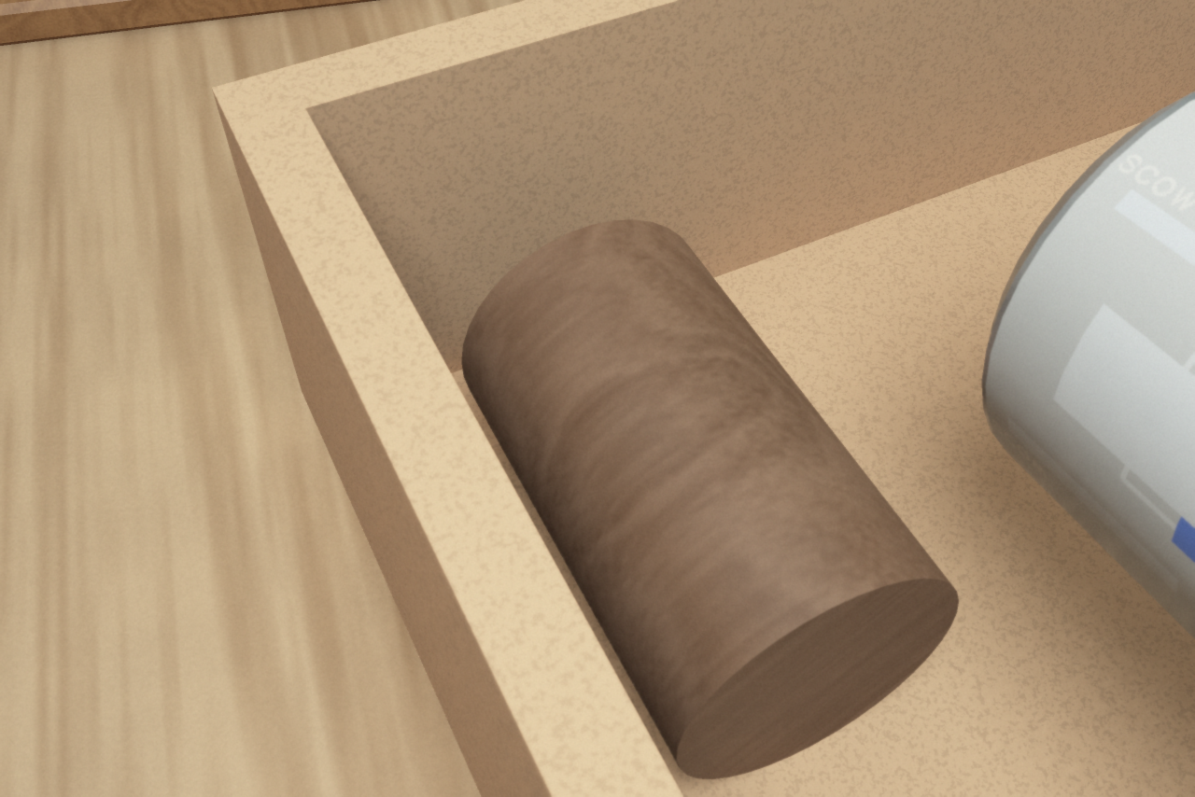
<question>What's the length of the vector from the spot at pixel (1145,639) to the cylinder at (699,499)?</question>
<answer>3.6 inches</answer>
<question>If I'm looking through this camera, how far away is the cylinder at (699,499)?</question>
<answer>6.9 inches</answer>
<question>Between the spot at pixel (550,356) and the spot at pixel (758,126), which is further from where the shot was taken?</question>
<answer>the spot at pixel (758,126)</answer>
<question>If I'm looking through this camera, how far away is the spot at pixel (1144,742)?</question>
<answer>7.9 inches</answer>
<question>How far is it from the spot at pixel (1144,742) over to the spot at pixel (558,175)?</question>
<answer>5.5 inches</answer>
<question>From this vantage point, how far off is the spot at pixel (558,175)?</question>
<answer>8.9 inches</answer>
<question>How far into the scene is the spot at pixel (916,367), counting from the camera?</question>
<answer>9.9 inches</answer>
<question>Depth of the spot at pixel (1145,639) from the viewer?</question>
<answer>8.4 inches</answer>
